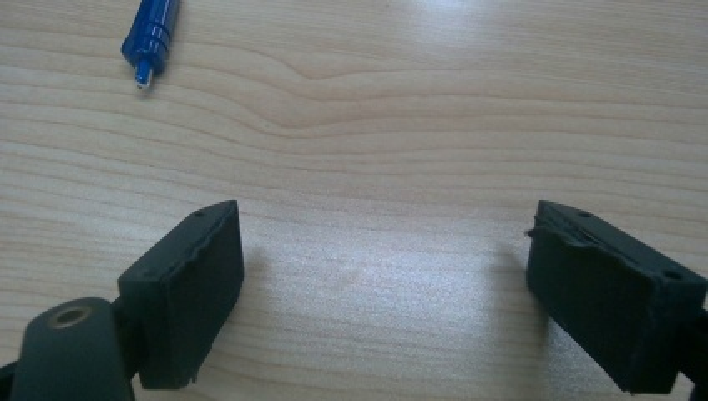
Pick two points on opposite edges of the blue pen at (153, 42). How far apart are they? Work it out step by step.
True size ≈ 1.5 cm
Edges: (128, 36), (168, 46)
Apparent size = √((168 - 128)² + (46 - 36)²) = 41 px
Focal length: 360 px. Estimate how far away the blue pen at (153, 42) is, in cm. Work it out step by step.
Depth = focal length × true size / apparent size = 360 × 1.5 / 41 = 13.2 cm
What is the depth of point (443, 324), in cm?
9.6
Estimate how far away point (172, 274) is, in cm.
6.1
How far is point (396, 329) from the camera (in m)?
0.096
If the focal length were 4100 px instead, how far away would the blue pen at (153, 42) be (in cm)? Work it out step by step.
Depth = focal length × true size / apparent size = 4100 × 1.5 / 41 = 150.0 cm
